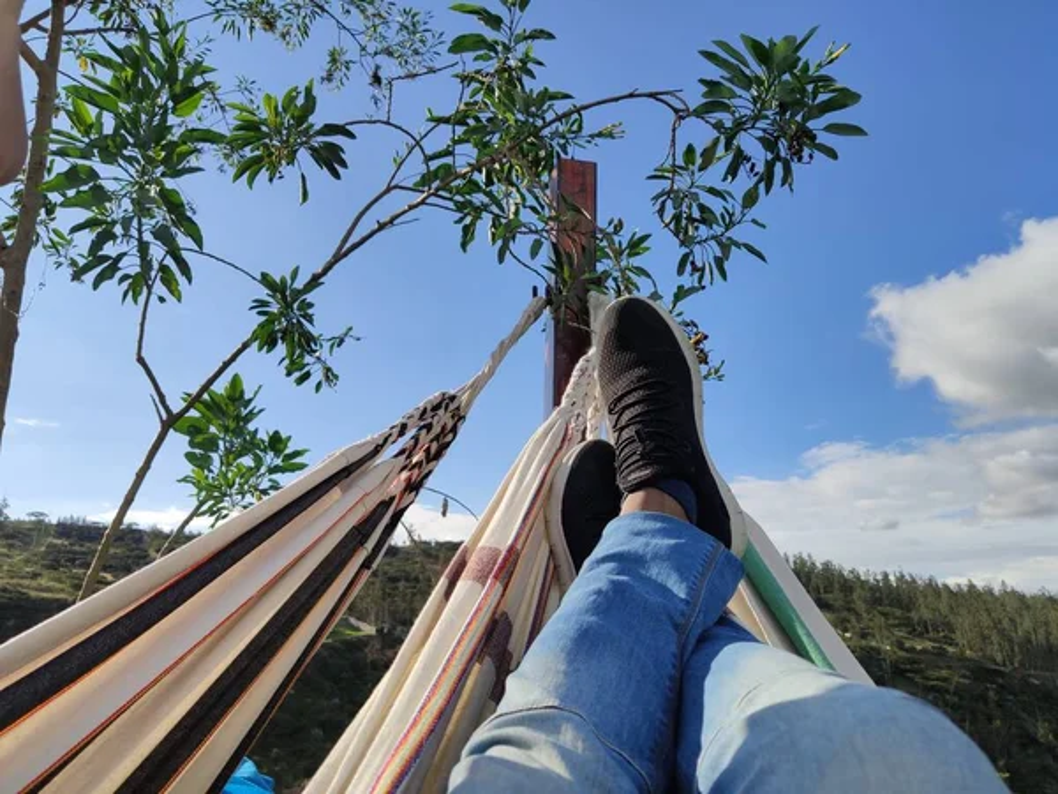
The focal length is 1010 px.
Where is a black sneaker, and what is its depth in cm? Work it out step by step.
Pixel: (660, 411)
Edges: (614, 302), (736, 553)
Apparent size = sqrt((736 - 614)^2 + (553 - 302)^2) = 279 px
Actual size ≈ 27.9 cm
Depth = focal length * actual size / apparent size = 1010 * 27.9 / 279 = 101.0 cm
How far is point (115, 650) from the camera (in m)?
0.68
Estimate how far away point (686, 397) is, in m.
1.02
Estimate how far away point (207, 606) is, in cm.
73.9
